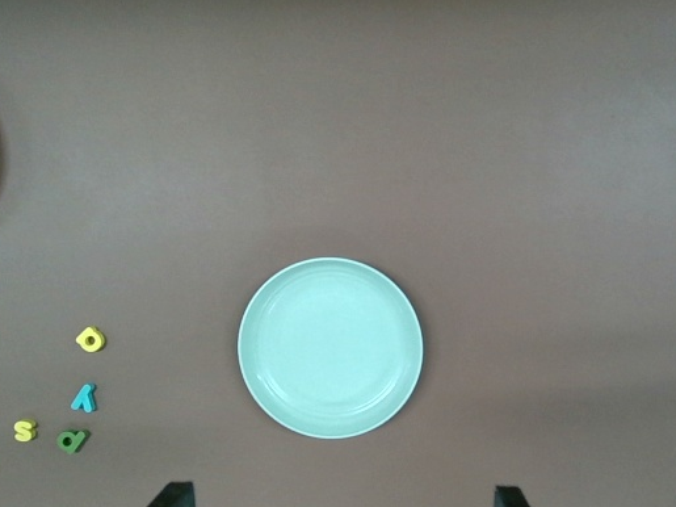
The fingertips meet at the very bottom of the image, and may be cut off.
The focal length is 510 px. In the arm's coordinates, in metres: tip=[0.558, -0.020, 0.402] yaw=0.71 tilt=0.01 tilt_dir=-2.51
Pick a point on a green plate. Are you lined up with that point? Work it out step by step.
Green plate: at (330, 347)
Going straight down, the gripper lands at: (374, 324)
Offset right in the picture ≈ -0.049 m
Offset up in the picture ≈ -0.025 m
Picture right, in the arm's axes = (cos(yaw), sin(yaw)) = (cos(0.71), sin(0.71)) = (0.758, 0.652)
Picture up, in the arm's axes = (-sin(yaw), cos(yaw)) = (-0.652, 0.758)
Move = offset right × picture right + offset up × picture up = -0.049 × (0.758, 0.652) + (-0.025) × (-0.652, 0.758) = (-0.021, -0.051) m
Goal = tip + move = (0.558, -0.020) + (-0.021, -0.051) = (0.537, -0.071) m
Distance to move = √((-0.021)² + (-0.051)²) = 0.055 m
Lined up (within 0.02 m)? 0.055 ≥ 0.02, so no
